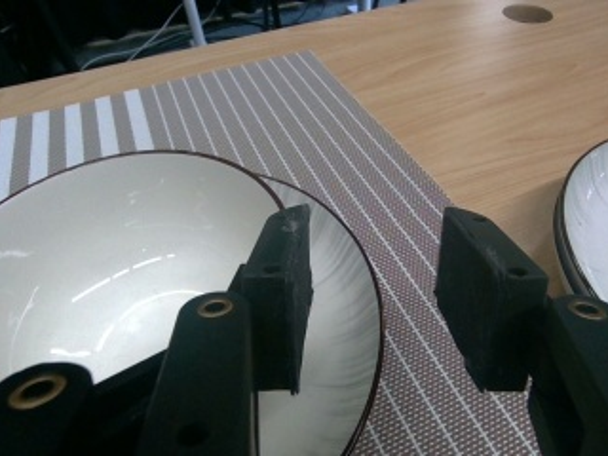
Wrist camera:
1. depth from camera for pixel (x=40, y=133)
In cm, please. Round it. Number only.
32
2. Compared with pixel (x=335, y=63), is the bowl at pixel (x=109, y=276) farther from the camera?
No
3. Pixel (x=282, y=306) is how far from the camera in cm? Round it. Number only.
8
